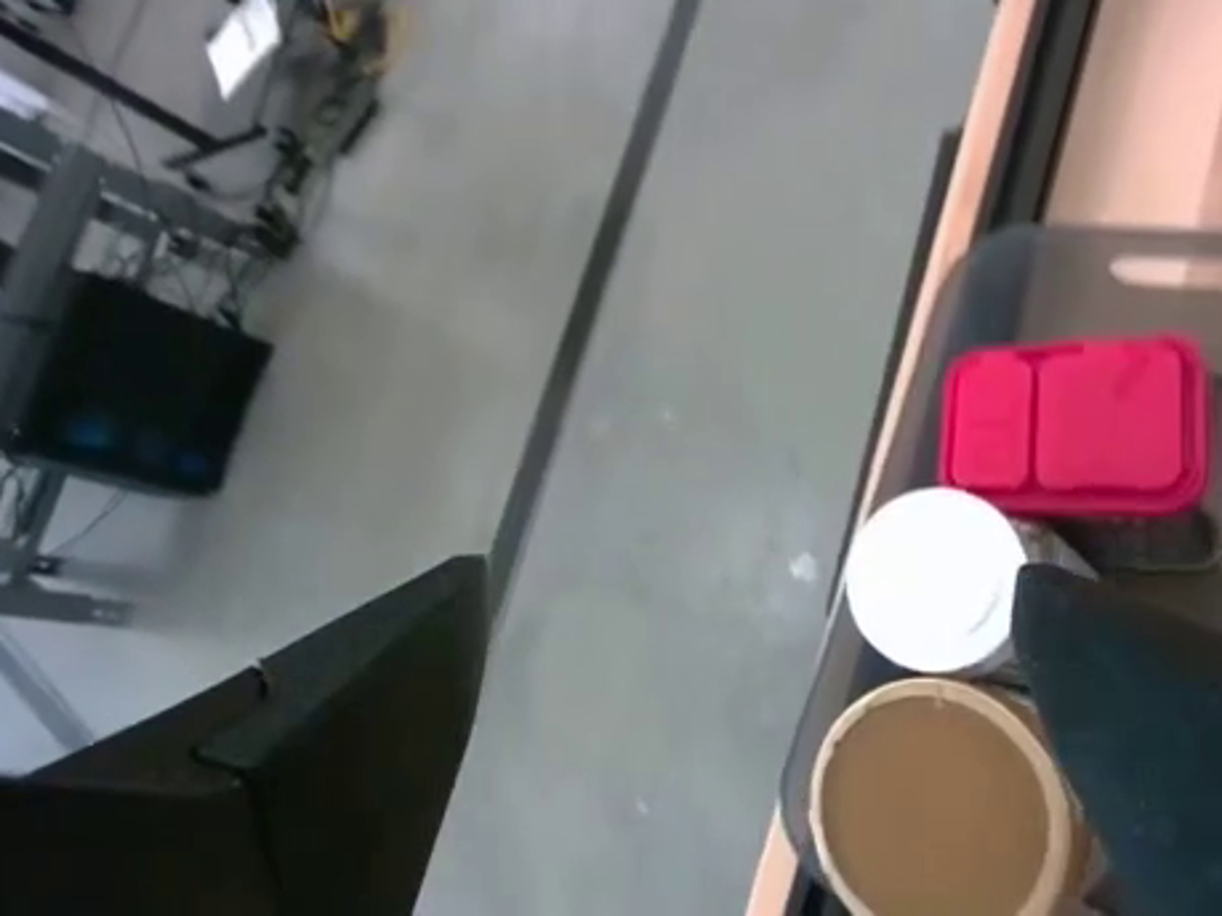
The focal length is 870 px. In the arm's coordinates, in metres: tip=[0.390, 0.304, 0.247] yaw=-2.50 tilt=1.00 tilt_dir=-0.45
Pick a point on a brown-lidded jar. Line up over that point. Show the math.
Brown-lidded jar: at (935, 789)
Spot straight below the gripper: (1011, 718)
Gap right in the picture ≈ -0.019 m
Gap up in the picture ≈ -0.012 m
Picture right, in the arm's axes = (cos(yaw), sin(yaw)) = (cos(-2.50), sin(-2.50)) = (-0.801, -0.598)
Picture up, in the arm's axes = (-sin(yaw), cos(yaw)) = (0.598, -0.801)
Move = gap right × picture right + gap up × picture up = -0.019 × (-0.801, -0.598) + (-0.012) × (0.598, -0.801) = (0.008, 0.021) m
Target = tip + move = (0.390, 0.304) + (0.008, 0.021) = (0.398, 0.325) m
Distance to move = √(0.008² + 0.021²) = 0.022 m
Lined up already (within 0.02 m)? 0.022 ≥ 0.02, so no
